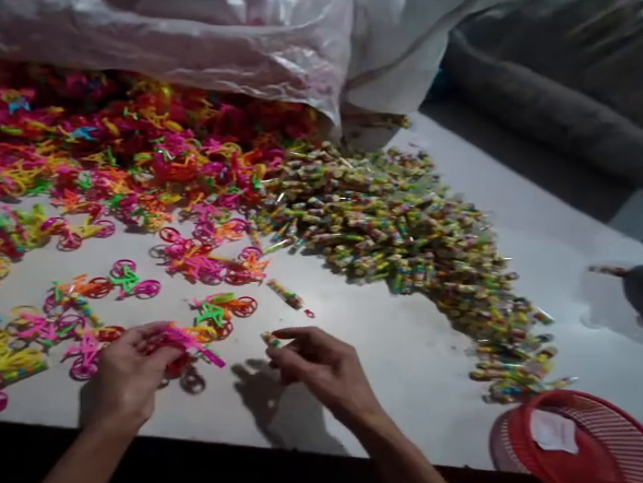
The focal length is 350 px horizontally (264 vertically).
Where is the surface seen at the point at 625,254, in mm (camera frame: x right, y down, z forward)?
(464, 42, 705)

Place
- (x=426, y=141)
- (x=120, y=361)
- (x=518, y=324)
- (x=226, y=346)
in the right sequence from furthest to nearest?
(x=426, y=141) > (x=518, y=324) > (x=226, y=346) > (x=120, y=361)

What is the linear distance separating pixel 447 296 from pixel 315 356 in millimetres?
270

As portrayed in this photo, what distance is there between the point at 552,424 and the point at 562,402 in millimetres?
35

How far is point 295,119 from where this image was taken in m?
0.643

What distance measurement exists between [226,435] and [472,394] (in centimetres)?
29.0

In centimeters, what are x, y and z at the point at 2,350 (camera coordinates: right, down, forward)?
(-33.2, 15.0, 27.6)

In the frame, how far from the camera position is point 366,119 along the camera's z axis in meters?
0.839

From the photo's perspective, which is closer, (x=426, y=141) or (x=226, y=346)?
(x=226, y=346)

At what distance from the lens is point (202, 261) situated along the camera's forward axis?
0.418 metres

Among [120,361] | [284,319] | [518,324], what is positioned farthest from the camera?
[518,324]

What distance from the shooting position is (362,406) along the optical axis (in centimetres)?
27.9

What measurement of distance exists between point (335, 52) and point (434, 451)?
672 mm

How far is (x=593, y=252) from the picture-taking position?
697mm

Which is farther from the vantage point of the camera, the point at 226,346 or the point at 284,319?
the point at 284,319

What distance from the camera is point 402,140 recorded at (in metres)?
0.823

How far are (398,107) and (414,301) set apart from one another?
1.527 feet

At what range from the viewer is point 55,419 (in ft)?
0.834

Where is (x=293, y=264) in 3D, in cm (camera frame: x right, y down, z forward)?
(-4.3, 4.4, 48.7)

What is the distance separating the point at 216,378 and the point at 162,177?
0.393 meters

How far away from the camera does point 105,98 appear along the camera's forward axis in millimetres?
538

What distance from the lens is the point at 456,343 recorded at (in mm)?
482

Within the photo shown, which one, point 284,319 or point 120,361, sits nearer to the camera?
point 120,361
